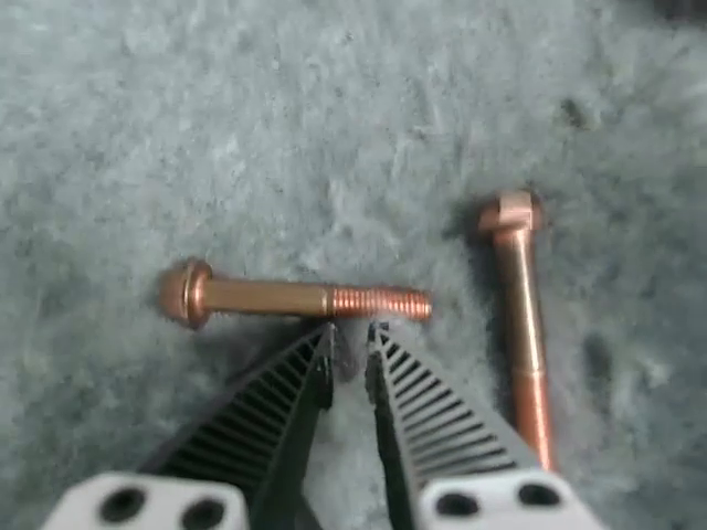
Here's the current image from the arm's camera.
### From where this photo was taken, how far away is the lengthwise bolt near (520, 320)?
129 mm.

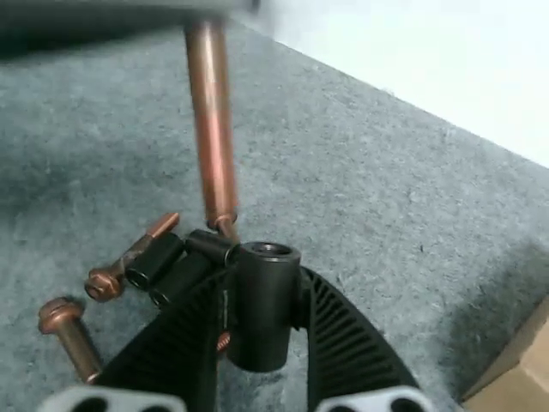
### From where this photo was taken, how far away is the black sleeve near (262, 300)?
114 mm.

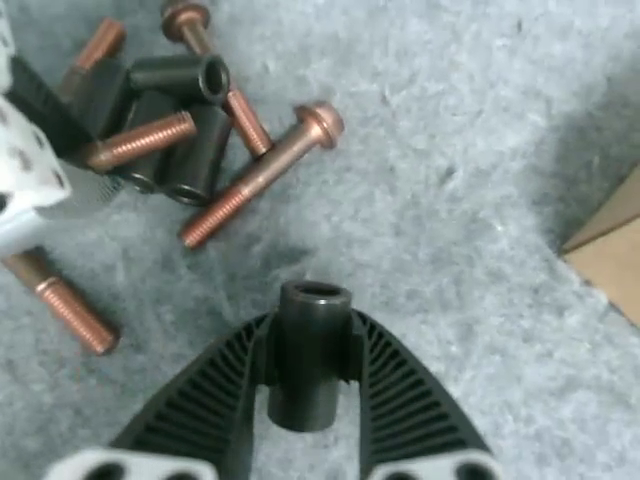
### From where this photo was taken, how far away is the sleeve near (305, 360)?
116 mm.

